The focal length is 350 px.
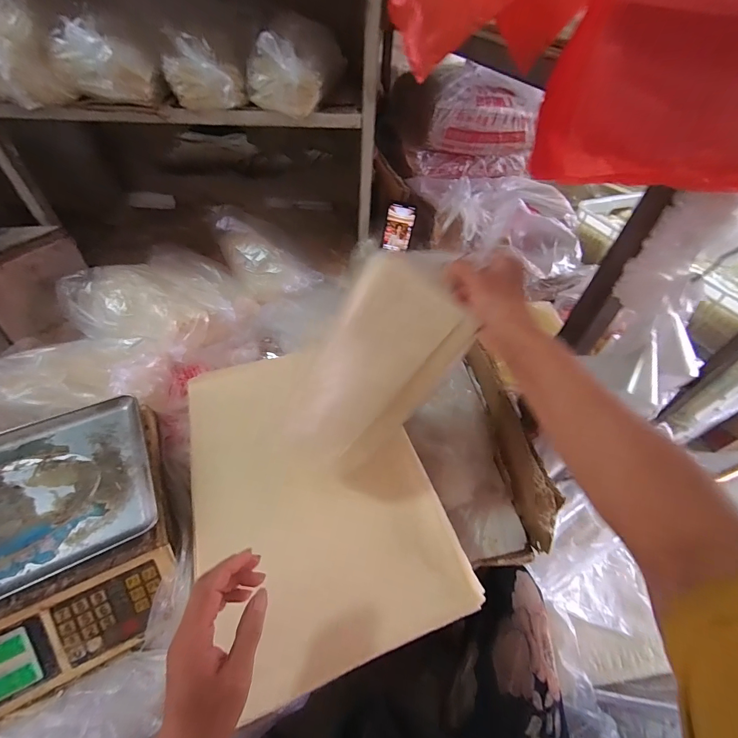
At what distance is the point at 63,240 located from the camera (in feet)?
2.52

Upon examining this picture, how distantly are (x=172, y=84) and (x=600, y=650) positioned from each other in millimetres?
1301

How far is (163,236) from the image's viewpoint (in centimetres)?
111.0

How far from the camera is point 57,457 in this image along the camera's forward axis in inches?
18.52

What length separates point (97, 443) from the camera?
0.49 meters

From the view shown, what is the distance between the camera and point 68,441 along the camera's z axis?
494 mm

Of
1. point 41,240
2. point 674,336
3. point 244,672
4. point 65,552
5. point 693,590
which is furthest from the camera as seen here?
point 41,240

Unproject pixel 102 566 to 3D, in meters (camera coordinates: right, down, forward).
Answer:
(-0.317, 0.234, 0.411)

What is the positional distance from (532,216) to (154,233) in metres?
1.11

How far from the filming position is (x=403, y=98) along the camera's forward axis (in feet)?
3.49

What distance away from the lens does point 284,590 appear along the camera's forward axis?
440 millimetres

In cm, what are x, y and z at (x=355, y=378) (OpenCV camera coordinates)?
(-1.5, 1.0, 38.5)

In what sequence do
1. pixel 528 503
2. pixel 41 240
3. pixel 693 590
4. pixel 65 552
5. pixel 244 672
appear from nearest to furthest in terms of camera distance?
pixel 693 590 < pixel 244 672 < pixel 65 552 < pixel 528 503 < pixel 41 240

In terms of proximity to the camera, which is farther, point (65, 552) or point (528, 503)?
point (528, 503)

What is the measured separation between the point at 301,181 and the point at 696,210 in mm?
1118

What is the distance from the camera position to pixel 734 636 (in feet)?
0.58

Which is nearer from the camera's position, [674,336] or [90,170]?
[674,336]

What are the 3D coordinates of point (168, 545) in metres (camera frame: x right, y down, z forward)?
(-0.254, 0.223, 0.437)

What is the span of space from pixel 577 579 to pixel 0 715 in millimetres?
906

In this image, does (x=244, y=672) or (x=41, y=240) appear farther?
(x=41, y=240)

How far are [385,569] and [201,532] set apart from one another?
25.1 cm

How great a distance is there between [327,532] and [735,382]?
0.99 meters

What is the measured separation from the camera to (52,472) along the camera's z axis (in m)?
0.46
